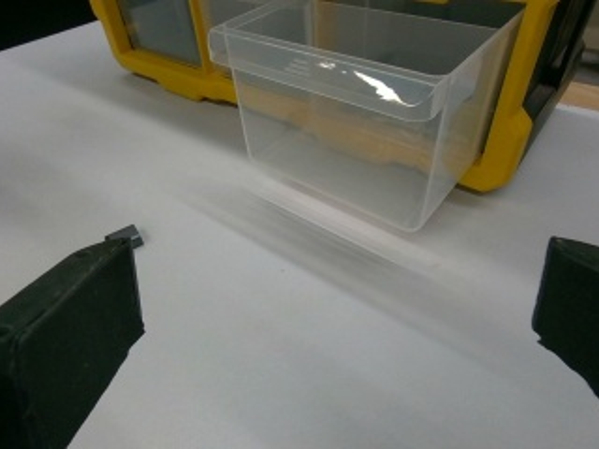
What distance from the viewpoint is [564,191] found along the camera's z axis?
0.246m

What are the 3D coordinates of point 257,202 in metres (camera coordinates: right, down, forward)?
(-0.026, -0.014, 0.257)

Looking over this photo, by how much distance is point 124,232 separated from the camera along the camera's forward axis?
0.236 meters

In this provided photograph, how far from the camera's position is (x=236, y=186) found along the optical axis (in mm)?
272

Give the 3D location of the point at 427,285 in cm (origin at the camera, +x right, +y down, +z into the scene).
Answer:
(6.3, 3.0, 20.1)

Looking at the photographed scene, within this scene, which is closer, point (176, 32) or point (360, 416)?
point (360, 416)

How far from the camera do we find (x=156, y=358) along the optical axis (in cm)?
18.1

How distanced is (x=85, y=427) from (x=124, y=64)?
0.361 metres

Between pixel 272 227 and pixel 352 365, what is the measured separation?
0.097m

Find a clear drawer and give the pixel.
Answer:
(362, 113)

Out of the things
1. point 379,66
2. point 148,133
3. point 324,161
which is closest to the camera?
point 379,66

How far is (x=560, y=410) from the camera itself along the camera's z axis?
0.502ft

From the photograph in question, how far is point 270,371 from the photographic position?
0.568 feet

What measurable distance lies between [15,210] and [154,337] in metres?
0.157

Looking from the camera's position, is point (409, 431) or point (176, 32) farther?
point (176, 32)

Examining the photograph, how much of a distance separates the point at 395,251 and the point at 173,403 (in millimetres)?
130

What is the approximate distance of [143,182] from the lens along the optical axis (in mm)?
282

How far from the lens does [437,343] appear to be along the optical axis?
0.581 feet
